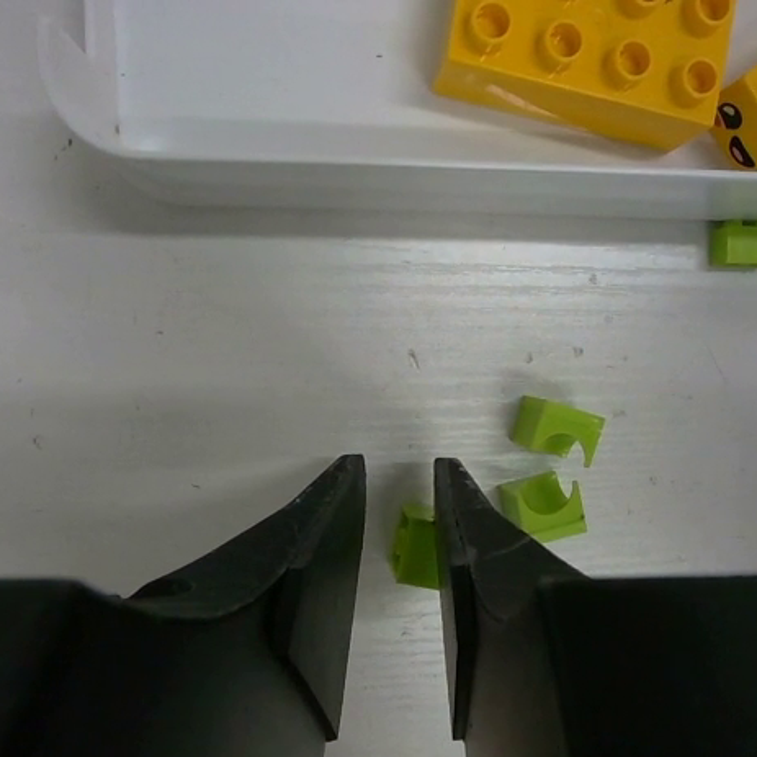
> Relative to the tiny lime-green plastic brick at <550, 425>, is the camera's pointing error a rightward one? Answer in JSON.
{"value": "no"}
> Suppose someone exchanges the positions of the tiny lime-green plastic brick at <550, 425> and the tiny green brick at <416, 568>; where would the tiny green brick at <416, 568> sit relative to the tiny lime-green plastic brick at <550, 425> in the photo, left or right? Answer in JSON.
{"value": "right"}
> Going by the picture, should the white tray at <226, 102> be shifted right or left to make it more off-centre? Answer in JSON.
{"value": "left"}
